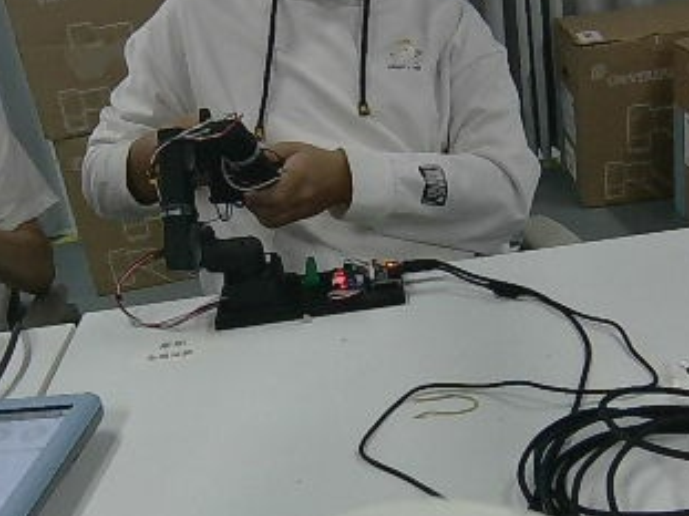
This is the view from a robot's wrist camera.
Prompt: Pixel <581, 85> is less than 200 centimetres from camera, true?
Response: No

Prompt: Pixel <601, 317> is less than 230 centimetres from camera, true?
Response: Yes

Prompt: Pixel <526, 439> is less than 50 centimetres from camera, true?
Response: No

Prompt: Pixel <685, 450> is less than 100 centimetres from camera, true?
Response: Yes

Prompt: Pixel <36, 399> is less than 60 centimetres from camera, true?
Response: No

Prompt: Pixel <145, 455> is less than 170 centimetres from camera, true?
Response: Yes

